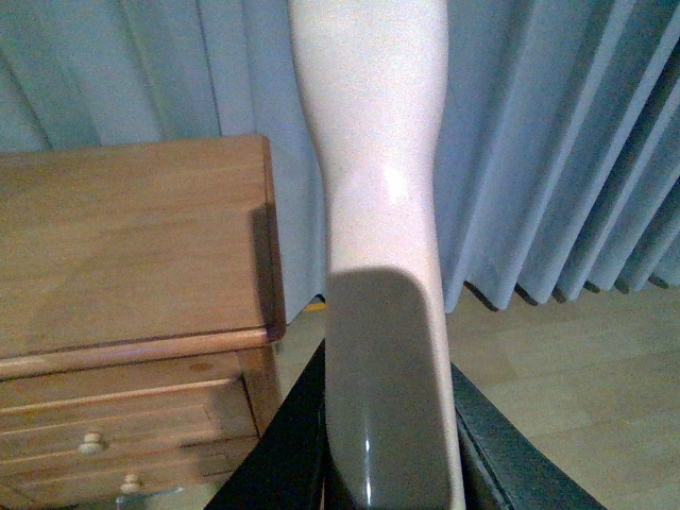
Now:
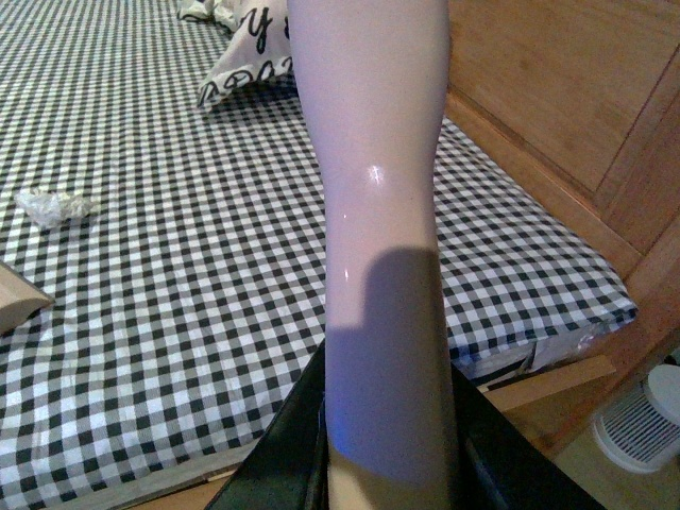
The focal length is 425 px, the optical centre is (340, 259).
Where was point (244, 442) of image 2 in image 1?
hidden
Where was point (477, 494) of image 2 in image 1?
on the gripper
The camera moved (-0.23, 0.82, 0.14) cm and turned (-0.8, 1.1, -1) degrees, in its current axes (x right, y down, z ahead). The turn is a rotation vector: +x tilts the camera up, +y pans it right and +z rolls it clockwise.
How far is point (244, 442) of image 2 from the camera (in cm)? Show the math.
Same point in image 1: hidden, so can't triangulate
Depth ≈ 35.1 cm
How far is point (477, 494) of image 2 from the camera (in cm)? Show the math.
Same point in image 1: it moves with the camera, so can't triangulate
Depth ≈ 6.6 cm
